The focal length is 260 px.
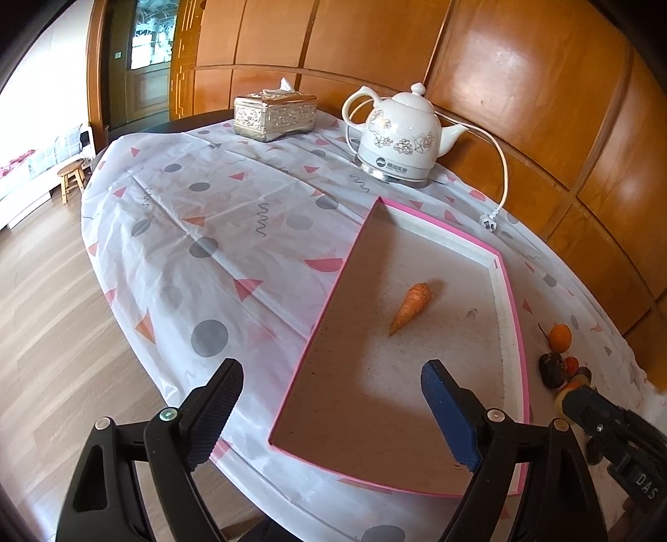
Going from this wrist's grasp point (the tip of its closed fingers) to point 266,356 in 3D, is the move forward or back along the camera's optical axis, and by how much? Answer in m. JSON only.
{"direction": "forward", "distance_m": 0.046}

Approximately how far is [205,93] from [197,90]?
10.1cm

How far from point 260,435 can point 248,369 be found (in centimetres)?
4.8

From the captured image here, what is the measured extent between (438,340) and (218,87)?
3.960 ft

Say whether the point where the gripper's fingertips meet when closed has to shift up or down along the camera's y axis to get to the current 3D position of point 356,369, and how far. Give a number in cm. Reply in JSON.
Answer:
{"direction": "down", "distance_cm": 2.3}

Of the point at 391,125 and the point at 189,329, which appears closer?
the point at 189,329

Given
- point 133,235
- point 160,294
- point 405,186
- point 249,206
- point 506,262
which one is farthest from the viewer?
point 405,186

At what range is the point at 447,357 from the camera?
20.4 cm

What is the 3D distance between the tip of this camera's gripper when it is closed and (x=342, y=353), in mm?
60

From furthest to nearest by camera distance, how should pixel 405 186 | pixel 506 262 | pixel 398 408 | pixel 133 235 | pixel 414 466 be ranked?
pixel 405 186 → pixel 506 262 → pixel 133 235 → pixel 398 408 → pixel 414 466

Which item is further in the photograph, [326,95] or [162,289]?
[326,95]

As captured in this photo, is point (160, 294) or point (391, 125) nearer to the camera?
point (160, 294)

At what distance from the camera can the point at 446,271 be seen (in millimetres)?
283

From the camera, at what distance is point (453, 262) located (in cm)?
29.9

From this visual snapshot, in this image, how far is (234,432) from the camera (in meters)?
0.149

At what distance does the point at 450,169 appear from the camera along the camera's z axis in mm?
481

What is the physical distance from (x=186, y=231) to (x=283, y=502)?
0.269 metres

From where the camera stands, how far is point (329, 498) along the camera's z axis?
127 millimetres

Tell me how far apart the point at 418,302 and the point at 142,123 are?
13.302 ft

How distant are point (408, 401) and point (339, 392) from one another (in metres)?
0.053

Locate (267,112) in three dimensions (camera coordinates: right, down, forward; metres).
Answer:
(-0.129, -0.359, 0.413)

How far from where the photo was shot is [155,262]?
20.9cm

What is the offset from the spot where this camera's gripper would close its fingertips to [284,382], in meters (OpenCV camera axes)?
(-0.032, 0.029, 0.038)

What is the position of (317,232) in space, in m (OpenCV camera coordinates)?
(-0.016, -0.066, 0.285)

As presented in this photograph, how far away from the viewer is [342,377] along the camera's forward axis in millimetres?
176

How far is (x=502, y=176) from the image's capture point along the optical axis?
1.345ft

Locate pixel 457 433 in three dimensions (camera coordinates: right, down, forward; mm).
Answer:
(43, 49, 70)
